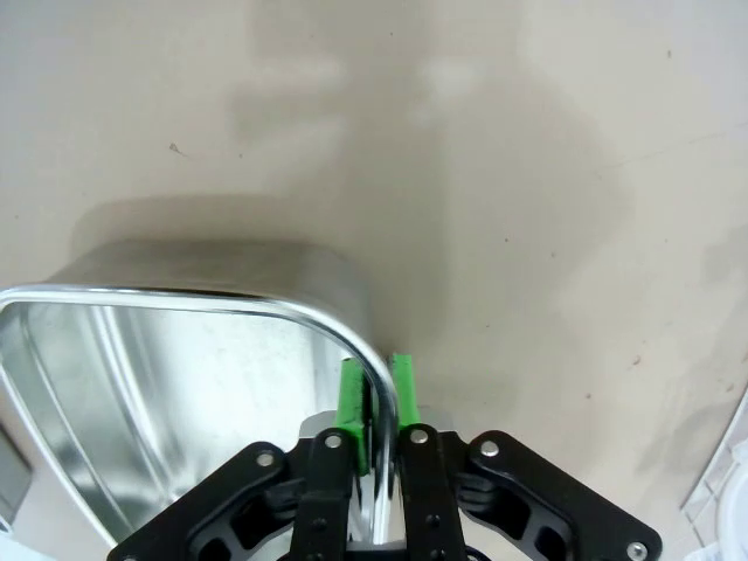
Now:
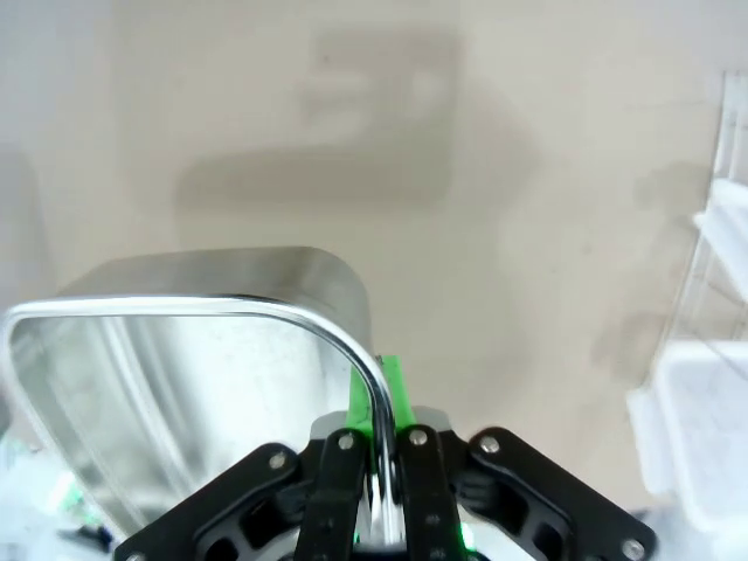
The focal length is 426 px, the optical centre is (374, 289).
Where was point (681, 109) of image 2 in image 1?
out of view
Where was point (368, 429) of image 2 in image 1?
on the gripper
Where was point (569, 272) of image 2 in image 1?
[608, 397]
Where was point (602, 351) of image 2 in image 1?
[649, 460]
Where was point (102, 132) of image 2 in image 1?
out of view
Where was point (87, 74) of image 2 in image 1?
out of view
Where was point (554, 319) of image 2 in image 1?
[587, 449]
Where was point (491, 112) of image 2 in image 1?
[468, 197]
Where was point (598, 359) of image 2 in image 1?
[644, 468]
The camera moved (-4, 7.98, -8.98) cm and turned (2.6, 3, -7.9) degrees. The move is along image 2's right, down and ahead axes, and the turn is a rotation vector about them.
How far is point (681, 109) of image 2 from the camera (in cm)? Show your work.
In image 1: out of view, so can't triangulate
Depth ≈ 20.4 cm
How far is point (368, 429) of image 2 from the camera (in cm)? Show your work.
In image 1: it moves with the camera, so can't triangulate
Depth ≈ 11.3 cm
